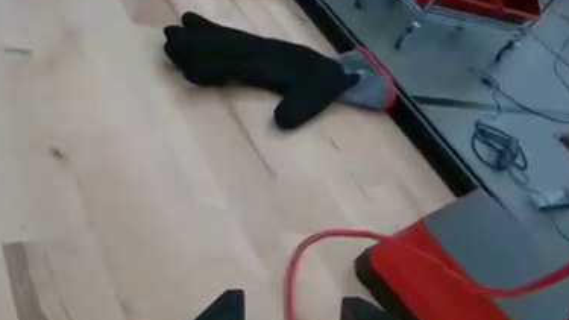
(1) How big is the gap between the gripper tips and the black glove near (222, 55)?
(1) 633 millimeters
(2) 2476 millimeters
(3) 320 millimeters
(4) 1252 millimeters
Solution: 3
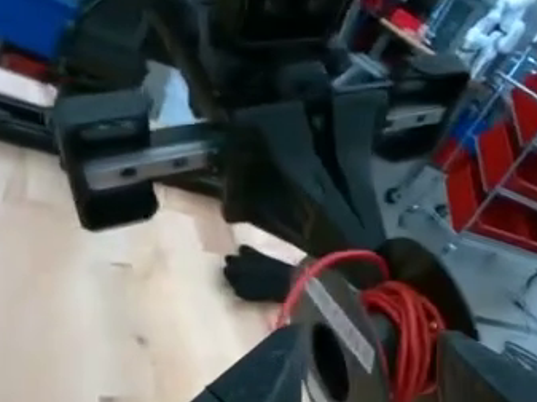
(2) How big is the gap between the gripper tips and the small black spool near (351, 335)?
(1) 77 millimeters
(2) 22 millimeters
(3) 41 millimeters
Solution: 3
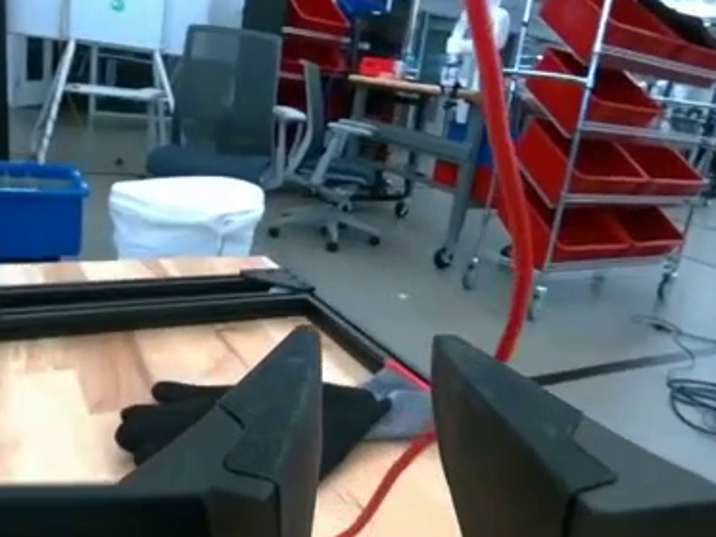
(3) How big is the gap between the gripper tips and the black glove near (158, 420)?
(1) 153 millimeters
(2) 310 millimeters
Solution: 2
